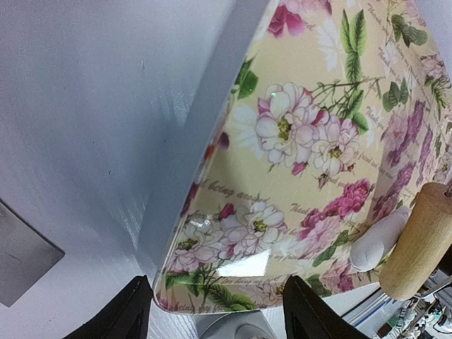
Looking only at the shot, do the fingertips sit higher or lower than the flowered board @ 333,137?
The fingertips are lower in the shot.
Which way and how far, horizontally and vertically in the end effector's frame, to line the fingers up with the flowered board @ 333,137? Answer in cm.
To line the gripper up with the flowered board @ 333,137 in its own frame, it should move 5.9 cm right and 5.1 cm up.
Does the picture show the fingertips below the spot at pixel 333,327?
No.
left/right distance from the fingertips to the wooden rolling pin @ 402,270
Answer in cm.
Roughly 13.6 cm right for the wooden rolling pin @ 402,270.
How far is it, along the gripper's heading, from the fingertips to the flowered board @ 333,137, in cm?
About 4.8 cm.
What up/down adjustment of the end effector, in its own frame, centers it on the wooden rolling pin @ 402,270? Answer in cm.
The up/down move of the end effector in its own frame that lines it up with the wooden rolling pin @ 402,270 is 4.0 cm down.
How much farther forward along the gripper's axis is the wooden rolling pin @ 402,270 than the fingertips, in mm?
It's 23 mm.
